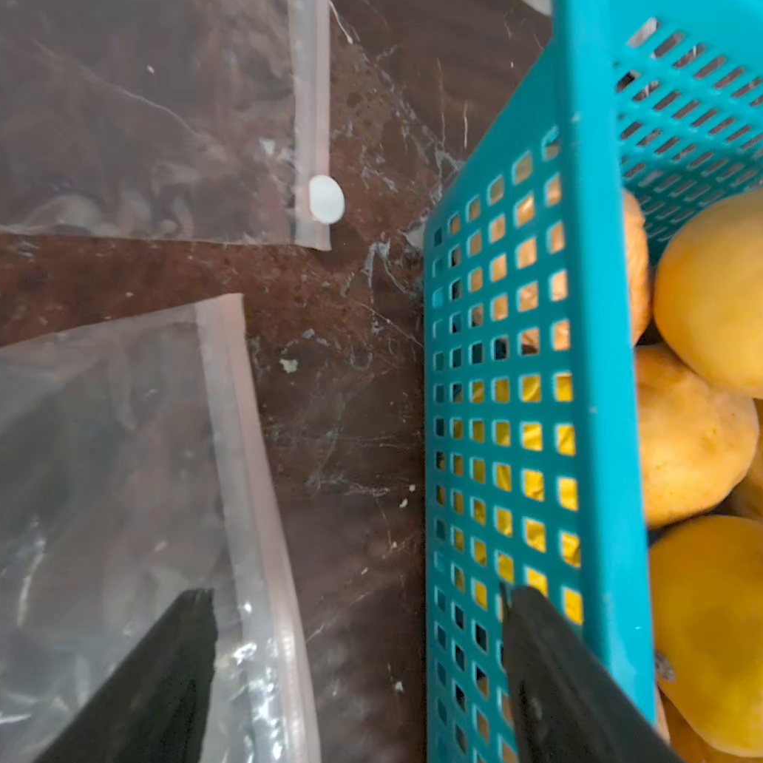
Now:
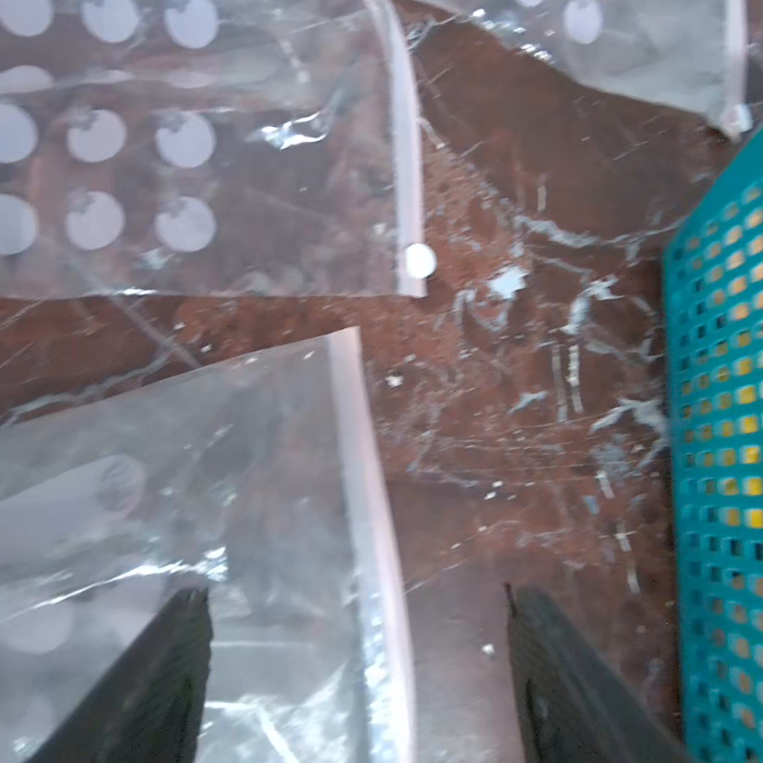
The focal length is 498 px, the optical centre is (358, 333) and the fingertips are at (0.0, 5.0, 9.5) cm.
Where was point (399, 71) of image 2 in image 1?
out of view
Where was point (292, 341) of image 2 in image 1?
[140, 312]
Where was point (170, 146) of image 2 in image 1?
out of view
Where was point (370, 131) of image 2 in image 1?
out of view
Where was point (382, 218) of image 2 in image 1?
[273, 132]
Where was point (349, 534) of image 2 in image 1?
[236, 595]
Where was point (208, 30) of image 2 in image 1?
out of view
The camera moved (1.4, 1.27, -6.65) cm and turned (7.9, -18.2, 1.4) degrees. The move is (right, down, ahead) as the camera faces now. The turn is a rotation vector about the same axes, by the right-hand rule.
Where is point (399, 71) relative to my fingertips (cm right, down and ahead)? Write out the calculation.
In image 1: out of view, so can't triangulate
Estimated depth ≈ 24.8 cm
Right of the camera ≈ 2.1 cm
Down from the camera ≈ -12.2 cm
Offset = (right, down, depth) − fingertips = (2.1, -12.2, 24.8) − (0.0, 5.0, 9.5) = (2.1, -17.2, 15.3) cm
Between the fingers? no
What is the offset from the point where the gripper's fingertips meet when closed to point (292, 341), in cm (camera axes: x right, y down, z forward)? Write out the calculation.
In image 1: (140, 312)
Lens distortion: small
Without the rotation = (140, 312) rotated by (-7.9, 18.2, -1.4) degrees = (311, 383)
Parallax in y = 383 − 341 = 42 px
Pixels from centre = 383 − 333 = 50 px
Depth = (focal length × move down − pixels from centre × move ahead) / parallax = (498 × 1.27 − 50 × (-6.65)) / 42 = (632.46 − (-332.5)) / 42 = 964.96 / 42 = 23.0 cm
Right of the camera = (x − centre x) × depth / focal length = (292 − 358) × 23.0 / 498 = -3.0 cm
Down from the camera = (y − centre y) × depth / focal length = (341 − 333) × 23.0 / 498 = 0.4 cm
Offset = (right, down, depth) − fingertips = (-3.0, 0.4, 23.0) − (0.0, 5.0, 9.5) = (-3.0, -4.6, 13.5) cm
Between the fingers? no
